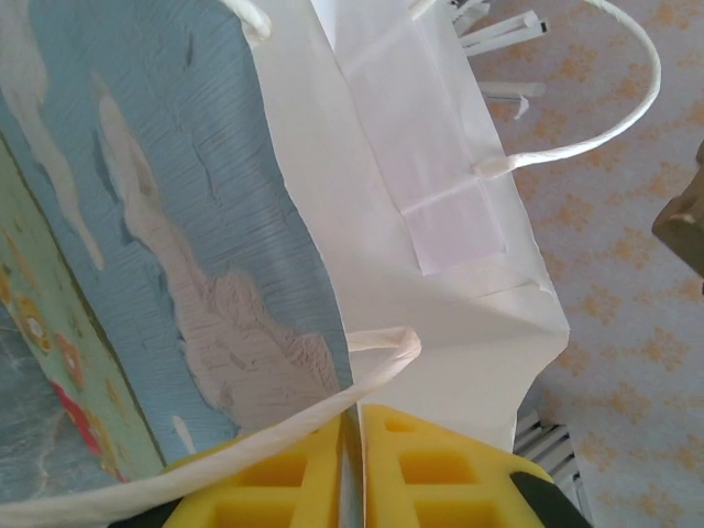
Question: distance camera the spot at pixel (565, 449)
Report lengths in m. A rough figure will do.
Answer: 0.65 m or so.

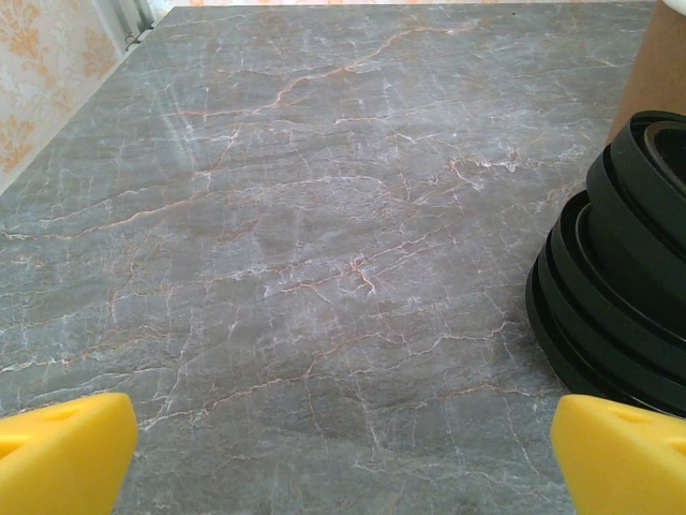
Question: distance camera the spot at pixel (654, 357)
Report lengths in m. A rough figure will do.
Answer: 0.11 m or so.

